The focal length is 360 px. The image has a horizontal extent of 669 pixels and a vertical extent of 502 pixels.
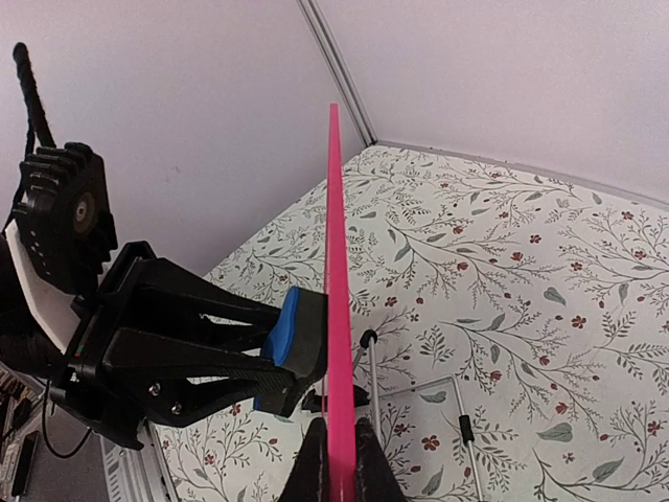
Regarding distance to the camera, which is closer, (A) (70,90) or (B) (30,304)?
(B) (30,304)

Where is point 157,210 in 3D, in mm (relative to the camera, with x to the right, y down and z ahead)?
(-368, -79, 669)

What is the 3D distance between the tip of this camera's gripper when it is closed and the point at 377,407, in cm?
27.7

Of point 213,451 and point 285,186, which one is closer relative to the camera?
point 213,451

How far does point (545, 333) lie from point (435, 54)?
49.2cm

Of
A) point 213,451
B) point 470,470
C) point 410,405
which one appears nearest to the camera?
point 470,470

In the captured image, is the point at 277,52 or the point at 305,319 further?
the point at 277,52

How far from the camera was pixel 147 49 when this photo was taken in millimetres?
550

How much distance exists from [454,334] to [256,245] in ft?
1.497

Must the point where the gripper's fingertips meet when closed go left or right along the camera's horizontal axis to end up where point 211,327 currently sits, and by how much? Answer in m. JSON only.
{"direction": "left", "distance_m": 0.066}

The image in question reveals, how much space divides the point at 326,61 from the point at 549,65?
53.0 cm

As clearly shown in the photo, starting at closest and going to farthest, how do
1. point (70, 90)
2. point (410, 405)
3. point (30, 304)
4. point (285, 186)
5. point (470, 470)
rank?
point (30, 304)
point (470, 470)
point (410, 405)
point (70, 90)
point (285, 186)

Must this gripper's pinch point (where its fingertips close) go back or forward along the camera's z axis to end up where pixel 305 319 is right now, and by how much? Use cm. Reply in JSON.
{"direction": "forward", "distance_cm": 4.6}

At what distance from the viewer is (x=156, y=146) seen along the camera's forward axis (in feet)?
2.063

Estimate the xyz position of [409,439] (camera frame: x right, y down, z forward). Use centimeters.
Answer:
(7.1, 18.6, 30.9)

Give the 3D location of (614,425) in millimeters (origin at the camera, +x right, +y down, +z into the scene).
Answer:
(248, 157, 223)

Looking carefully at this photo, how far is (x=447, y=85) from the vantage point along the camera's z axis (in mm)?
579

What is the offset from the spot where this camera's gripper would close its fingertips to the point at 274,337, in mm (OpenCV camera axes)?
(-29, -13, 61)

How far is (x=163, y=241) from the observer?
0.696 m

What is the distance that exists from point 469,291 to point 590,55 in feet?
1.174

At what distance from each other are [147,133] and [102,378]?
0.626 meters

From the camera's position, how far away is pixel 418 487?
0.268 meters

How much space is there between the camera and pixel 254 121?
0.729 meters

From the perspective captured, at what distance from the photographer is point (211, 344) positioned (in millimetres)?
175

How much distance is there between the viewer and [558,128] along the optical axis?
452 mm

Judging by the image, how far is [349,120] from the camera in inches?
33.87

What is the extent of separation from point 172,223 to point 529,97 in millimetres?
708
